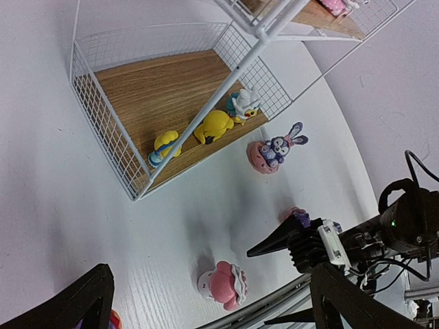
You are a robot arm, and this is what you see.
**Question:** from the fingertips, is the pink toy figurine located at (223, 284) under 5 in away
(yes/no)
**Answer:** No

